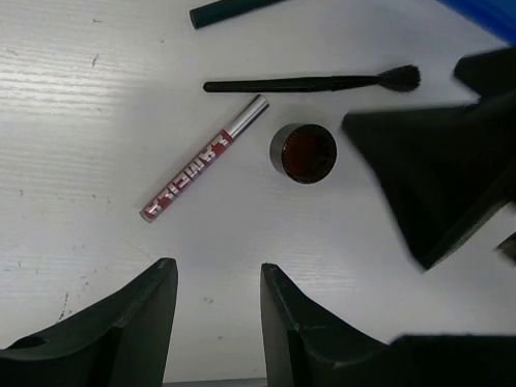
- Which side would I find the brush at (403, 79) on relative to my fingers, left or right? Tell me briefly.
- right
- What is the current distance between the fingertips and the dark green pencil? Answer in a sentence.
- That's about 8.8in.
- How far does the arm still need to advance before the fingertips are even with the brush at (403, 79)? Tell me briefly.
- Roughly 8.6in ahead of the tips.
